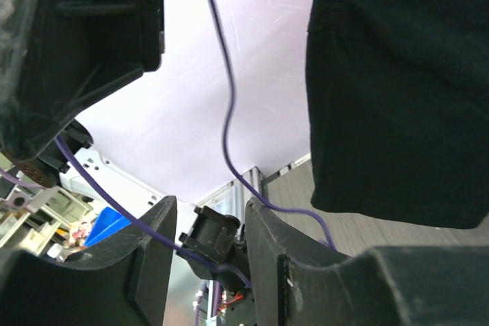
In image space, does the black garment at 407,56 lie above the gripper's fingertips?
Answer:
Yes.
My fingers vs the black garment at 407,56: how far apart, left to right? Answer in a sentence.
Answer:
For the fingers to line up with the black garment at 407,56, the hand should shift 14.6cm to the right.
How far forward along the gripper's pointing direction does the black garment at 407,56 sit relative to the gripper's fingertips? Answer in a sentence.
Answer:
Along where the gripper points, the separation between its tips and the black garment at 407,56 is 11.8cm.
